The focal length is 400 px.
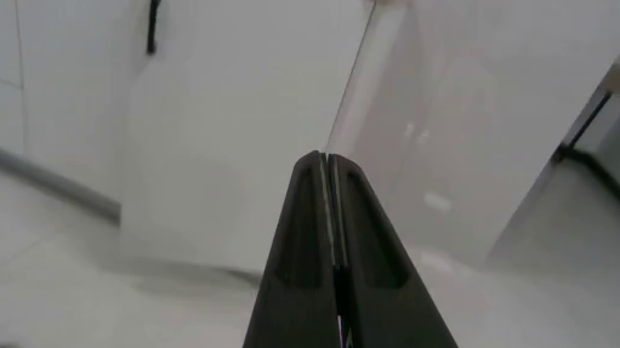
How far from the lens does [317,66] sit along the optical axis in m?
0.720

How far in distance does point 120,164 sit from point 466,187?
1.041 m

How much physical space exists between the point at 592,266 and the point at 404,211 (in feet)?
2.894

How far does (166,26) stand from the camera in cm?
77.6

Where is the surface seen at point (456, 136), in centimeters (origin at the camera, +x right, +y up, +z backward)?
(45.8, 11.6, -125.8)

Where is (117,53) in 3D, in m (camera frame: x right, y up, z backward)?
(-0.416, 0.258, -0.836)

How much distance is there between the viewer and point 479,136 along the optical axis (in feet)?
4.069

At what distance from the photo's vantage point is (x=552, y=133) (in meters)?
1.179

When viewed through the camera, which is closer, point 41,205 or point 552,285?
point 41,205

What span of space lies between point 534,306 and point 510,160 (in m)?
0.487

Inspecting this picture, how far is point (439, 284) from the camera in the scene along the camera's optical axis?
1.253 meters

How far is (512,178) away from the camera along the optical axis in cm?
126.0

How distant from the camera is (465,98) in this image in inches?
47.70

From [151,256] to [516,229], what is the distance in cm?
147.0

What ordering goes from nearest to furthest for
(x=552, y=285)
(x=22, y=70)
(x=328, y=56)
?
1. (x=328, y=56)
2. (x=22, y=70)
3. (x=552, y=285)

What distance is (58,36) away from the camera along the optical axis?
86.5 centimetres

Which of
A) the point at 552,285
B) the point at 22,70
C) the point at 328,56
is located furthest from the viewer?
the point at 552,285

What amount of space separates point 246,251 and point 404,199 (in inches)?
26.22

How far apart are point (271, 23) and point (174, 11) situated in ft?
0.665

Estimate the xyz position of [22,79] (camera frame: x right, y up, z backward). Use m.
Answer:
(-0.708, 0.233, -0.943)

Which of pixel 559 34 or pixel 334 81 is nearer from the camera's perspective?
pixel 334 81

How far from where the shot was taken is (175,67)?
2.631 feet

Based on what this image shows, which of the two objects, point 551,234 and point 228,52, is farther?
point 551,234
